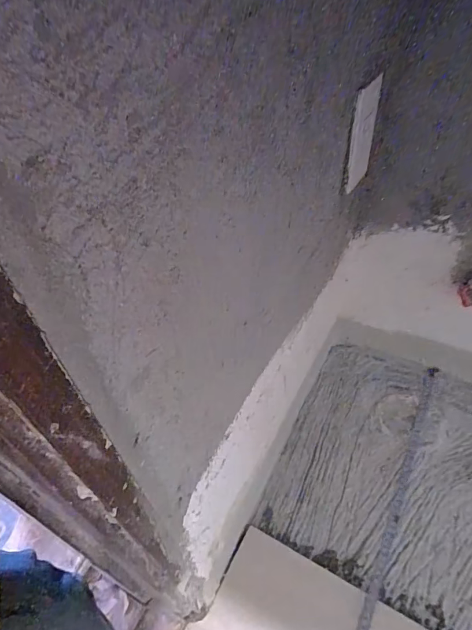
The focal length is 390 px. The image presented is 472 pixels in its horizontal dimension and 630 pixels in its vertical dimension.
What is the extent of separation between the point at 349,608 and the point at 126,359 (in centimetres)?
49.7

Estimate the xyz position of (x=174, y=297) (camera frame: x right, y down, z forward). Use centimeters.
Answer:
(-3.5, -1.0, 22.4)

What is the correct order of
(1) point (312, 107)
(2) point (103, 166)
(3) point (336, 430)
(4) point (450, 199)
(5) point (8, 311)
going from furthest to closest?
(3) point (336, 430), (4) point (450, 199), (1) point (312, 107), (2) point (103, 166), (5) point (8, 311)

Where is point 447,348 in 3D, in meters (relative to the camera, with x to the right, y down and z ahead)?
(0.391, 0.063, 0.727)

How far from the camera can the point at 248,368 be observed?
38.6 centimetres

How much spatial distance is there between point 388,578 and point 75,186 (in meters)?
0.627

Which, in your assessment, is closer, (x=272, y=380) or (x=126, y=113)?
(x=126, y=113)

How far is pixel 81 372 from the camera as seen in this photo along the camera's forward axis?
6.74 inches

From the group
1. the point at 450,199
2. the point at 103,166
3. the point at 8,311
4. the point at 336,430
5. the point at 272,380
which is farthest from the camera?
the point at 336,430

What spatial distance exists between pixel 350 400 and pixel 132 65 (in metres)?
0.693

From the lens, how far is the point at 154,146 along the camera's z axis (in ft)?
0.562

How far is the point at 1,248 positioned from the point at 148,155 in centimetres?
7.6

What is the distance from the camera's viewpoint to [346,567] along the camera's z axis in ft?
1.799

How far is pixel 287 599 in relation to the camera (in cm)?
51.4

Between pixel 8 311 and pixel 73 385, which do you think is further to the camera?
pixel 73 385

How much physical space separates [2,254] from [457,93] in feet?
1.789

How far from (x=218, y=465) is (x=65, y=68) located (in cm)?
35.9

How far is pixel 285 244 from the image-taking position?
36.9cm

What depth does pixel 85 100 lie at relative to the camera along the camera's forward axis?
0.133 m

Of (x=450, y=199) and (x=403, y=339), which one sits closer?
(x=450, y=199)

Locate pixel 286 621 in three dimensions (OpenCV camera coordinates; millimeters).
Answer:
(63, 388, 497)

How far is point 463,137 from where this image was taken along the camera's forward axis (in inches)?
19.82

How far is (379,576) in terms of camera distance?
1.767ft
